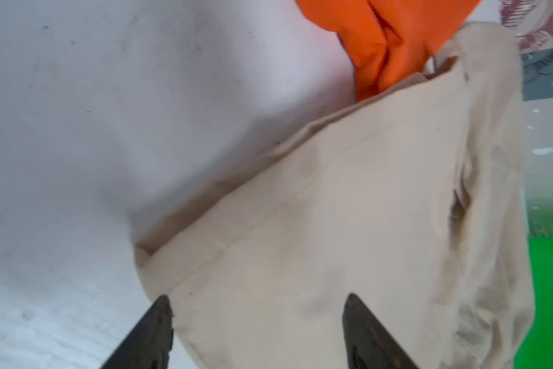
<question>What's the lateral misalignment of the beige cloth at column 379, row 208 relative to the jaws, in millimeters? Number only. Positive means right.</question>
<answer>92</answer>
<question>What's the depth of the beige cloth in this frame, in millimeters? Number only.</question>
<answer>201</answer>
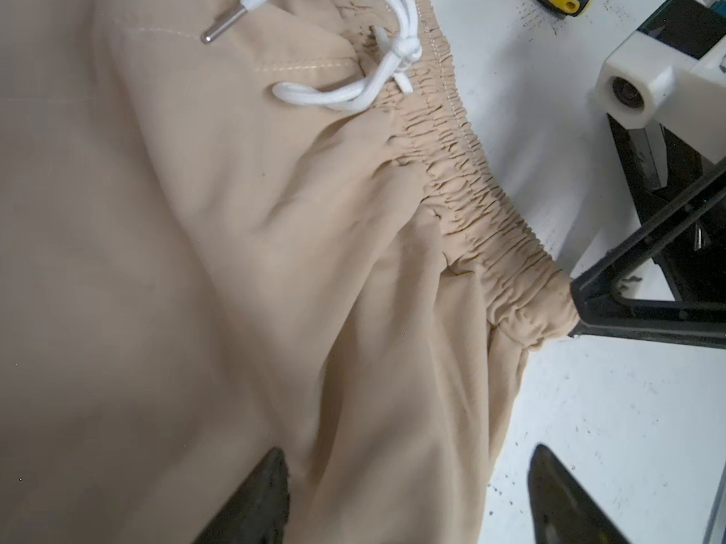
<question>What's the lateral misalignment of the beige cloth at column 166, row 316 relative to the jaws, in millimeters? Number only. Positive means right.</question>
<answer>-83</answer>
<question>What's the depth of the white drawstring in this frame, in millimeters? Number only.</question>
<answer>159</answer>
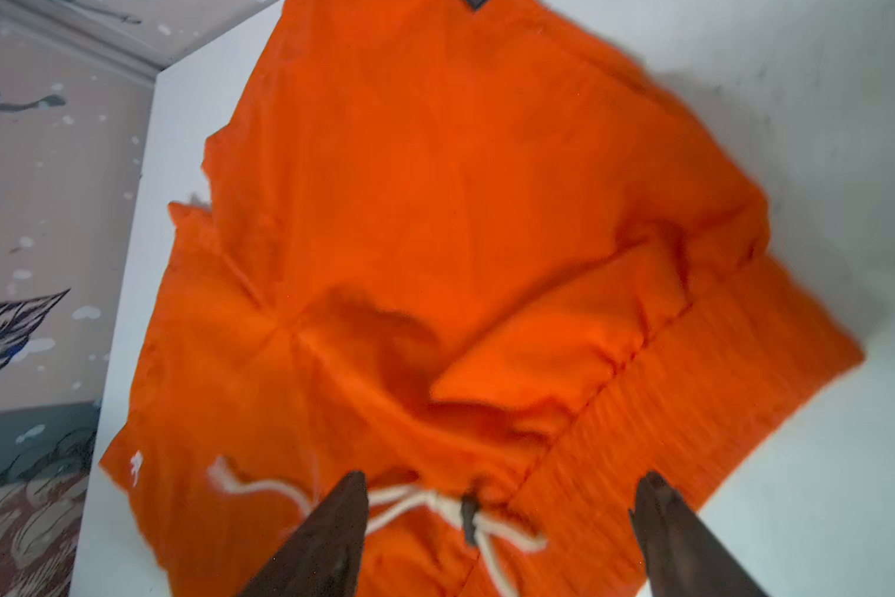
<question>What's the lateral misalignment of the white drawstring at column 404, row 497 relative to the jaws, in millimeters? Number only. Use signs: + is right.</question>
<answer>-53</answer>
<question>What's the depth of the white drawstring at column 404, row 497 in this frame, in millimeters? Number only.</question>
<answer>223</answer>
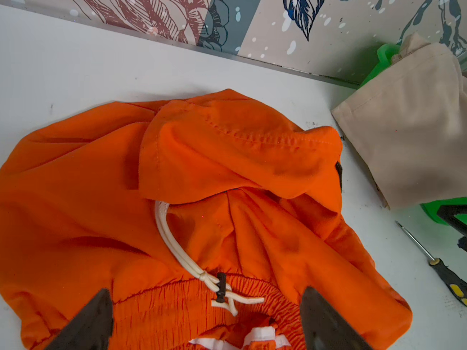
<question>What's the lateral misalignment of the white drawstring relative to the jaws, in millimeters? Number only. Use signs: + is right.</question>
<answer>-14</answer>
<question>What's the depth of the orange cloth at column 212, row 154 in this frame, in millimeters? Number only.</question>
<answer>202</answer>
